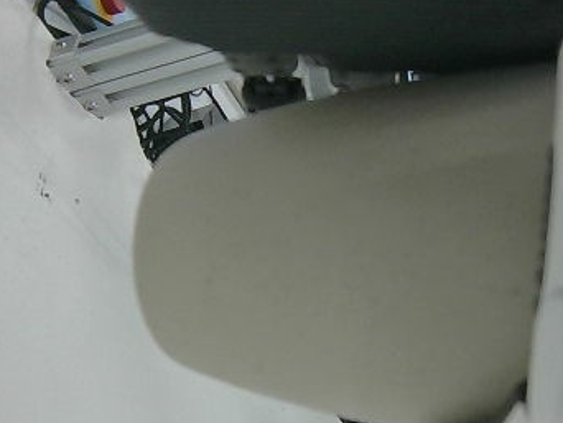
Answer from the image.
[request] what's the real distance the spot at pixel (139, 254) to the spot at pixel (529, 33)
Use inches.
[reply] 2.9 in.
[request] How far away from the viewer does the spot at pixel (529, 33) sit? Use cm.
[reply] 9.0 cm.
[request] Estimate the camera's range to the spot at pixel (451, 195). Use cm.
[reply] 9.9 cm.
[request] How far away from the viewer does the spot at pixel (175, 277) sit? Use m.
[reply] 0.126 m.
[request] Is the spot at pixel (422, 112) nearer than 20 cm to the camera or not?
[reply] Yes.
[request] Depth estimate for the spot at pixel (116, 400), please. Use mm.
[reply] 612 mm.
